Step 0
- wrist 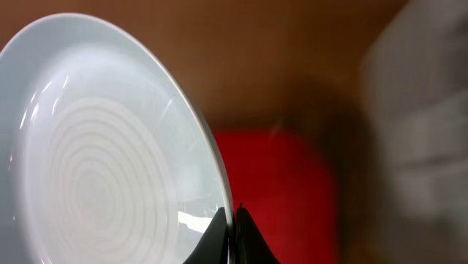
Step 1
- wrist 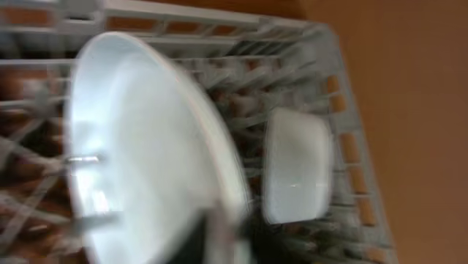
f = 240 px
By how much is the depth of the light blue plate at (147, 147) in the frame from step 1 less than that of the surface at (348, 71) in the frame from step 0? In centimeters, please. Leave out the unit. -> 6.0
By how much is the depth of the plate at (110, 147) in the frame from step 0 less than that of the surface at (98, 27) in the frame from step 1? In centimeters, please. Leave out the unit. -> 7.3
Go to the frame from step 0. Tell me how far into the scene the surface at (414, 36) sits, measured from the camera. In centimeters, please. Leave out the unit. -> 19.5
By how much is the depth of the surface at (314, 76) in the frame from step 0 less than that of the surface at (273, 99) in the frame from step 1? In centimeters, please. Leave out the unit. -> 15.1
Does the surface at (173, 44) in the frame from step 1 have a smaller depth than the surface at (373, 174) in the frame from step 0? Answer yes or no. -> no
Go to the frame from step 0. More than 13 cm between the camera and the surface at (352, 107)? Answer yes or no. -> yes
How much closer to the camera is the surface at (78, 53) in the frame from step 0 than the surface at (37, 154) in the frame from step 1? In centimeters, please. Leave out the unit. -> 8.4
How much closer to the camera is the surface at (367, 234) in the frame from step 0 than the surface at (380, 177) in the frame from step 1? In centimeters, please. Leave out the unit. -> 25.6
